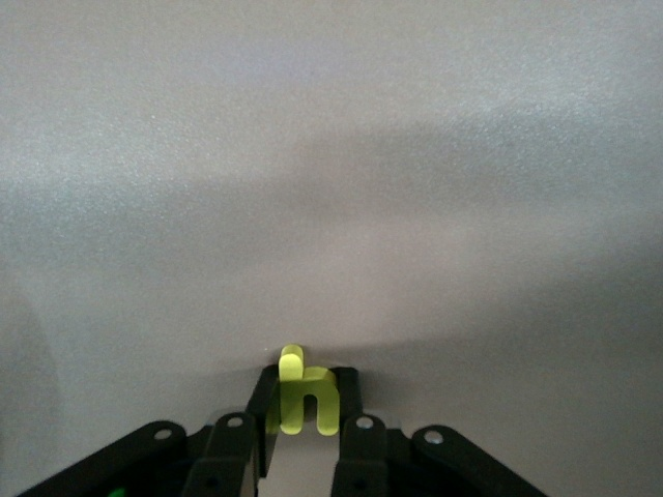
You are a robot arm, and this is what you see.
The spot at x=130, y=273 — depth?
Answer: 14.7 cm.
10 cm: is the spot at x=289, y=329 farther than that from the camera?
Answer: Yes.
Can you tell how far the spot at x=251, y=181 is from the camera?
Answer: 14.0 cm.
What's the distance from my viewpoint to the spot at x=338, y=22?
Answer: 13.0 cm.
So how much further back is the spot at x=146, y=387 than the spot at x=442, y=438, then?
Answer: 4.9 cm.
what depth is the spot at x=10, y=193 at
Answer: 14.1 cm.
